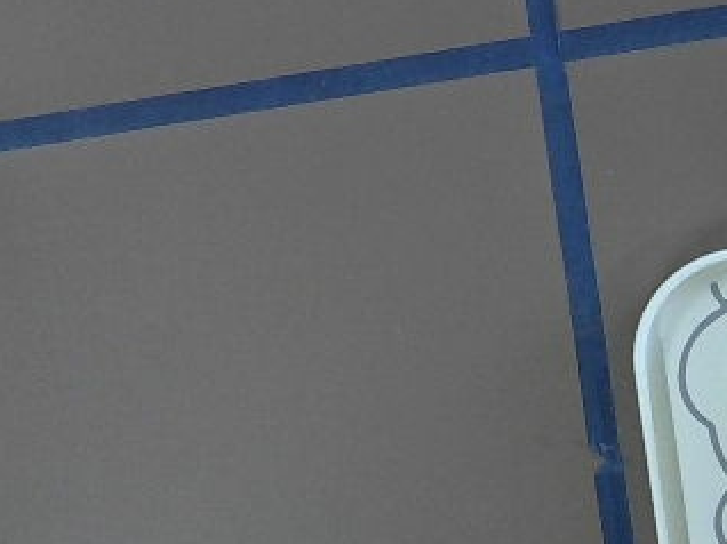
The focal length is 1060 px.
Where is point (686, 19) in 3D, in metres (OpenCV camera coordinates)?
(0.103, -0.081, 0.332)

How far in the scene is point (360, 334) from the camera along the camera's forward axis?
357mm

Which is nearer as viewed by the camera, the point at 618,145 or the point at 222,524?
the point at 618,145

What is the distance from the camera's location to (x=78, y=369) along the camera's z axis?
1.214 ft

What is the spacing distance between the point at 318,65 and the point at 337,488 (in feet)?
0.47

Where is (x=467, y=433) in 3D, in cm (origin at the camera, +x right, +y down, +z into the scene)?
(3.5, 5.4, 35.6)

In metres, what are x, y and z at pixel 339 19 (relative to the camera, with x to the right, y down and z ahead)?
(-0.008, -0.082, 0.346)

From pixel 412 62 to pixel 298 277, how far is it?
3.17 inches

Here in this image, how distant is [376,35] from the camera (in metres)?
0.34

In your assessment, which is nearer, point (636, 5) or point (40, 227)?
point (636, 5)

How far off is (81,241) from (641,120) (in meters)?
0.19

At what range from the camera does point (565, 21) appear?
337mm

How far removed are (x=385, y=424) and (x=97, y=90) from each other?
147 mm

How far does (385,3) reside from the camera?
0.34 m

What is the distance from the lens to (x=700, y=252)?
34.0 centimetres

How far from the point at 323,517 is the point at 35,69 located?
0.18m

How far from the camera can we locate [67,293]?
0.37m

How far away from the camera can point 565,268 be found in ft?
1.13

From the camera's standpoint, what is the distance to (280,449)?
36.5 centimetres

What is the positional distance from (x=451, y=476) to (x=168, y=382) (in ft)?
0.33
